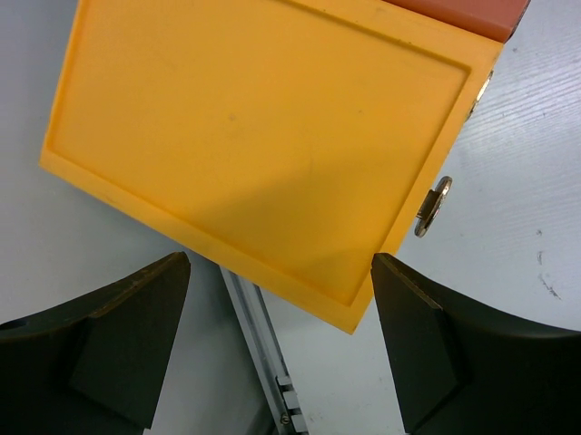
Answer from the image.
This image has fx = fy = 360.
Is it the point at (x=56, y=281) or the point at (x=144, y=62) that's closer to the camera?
point at (x=144, y=62)

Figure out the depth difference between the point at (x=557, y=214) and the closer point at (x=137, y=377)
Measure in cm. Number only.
18.7

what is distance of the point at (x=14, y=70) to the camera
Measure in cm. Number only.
32.1

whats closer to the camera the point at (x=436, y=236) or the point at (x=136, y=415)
point at (x=136, y=415)

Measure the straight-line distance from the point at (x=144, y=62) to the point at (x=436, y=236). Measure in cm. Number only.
26.5

